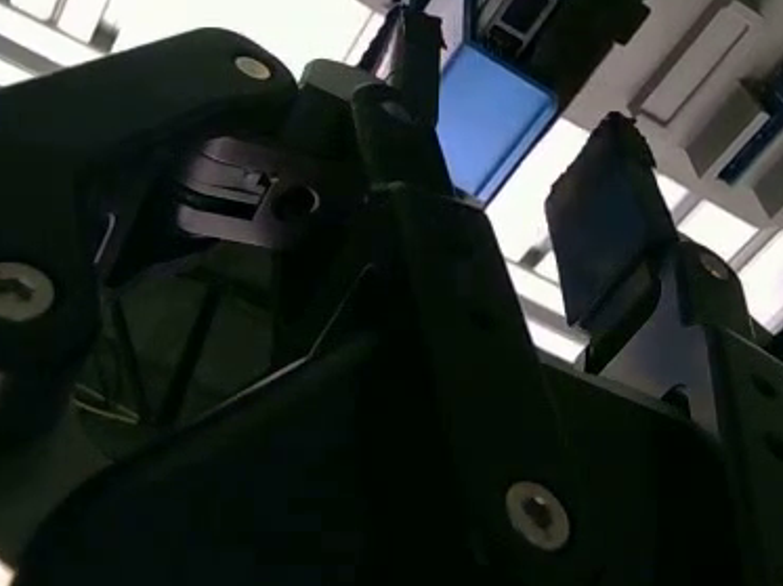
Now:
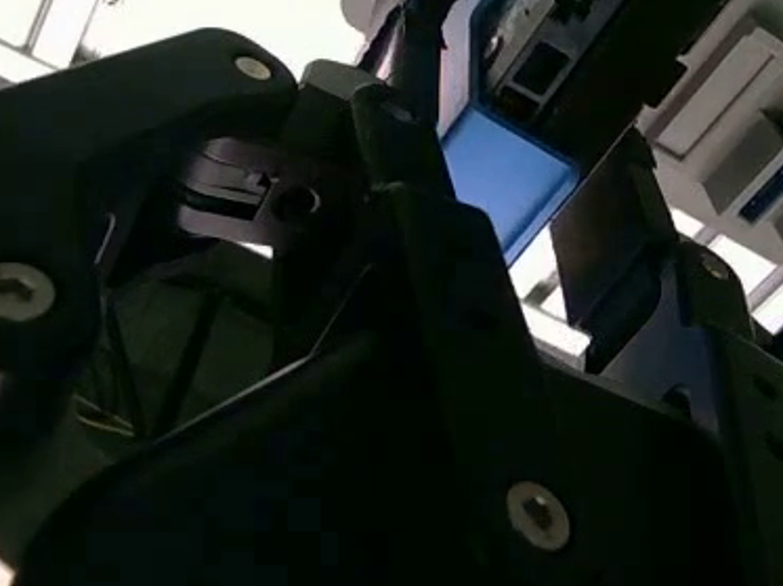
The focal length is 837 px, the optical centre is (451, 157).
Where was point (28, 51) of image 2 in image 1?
[53, 24]
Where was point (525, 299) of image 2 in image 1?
[519, 263]
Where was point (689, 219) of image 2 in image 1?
[674, 185]
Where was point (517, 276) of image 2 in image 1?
[511, 240]
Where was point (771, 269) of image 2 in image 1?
[752, 233]
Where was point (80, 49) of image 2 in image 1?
[101, 23]
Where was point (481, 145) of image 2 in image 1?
[471, 83]
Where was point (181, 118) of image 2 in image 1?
on the gripper
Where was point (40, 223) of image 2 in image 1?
on the gripper
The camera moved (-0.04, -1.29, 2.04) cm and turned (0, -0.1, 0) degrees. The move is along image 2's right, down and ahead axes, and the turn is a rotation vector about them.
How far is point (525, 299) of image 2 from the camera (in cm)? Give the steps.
Match in image 1: (519, 263)
Lens distortion: small
With the camera's turn undone = (519, 263) rotated by (0, 0.1, 0) degrees = (520, 263)
Shift in y = 263 − 299 = -36 px
Pixels from centre = 263 − 157 = 106 px
Depth = (focal length × move down − pixels from centre × move ahead) / shift = (837 × (-1.29) − 106 × 2.04) / (-36) = (-1079.73 − 216.24) / (-36) = -1295.97 / (-36) = 36.0 cm
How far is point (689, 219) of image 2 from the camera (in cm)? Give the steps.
Match in image 1: (674, 185)
Lens distortion: small
With the camera's turn undone = (674, 185) rotated by (0, 0.1, 0) degrees = (676, 185)
Shift in y = 185 − 219 = -34 px
Pixels from centre = 185 − 157 = 28 px
Depth = (focal length × move down − pixels from centre × move ahead) / shift = (837 × (-1.29) − 28 × 2.04) / (-34) = (-1079.73 − 57.12) / (-34) = -1136.85 / (-34) = 33.4 cm
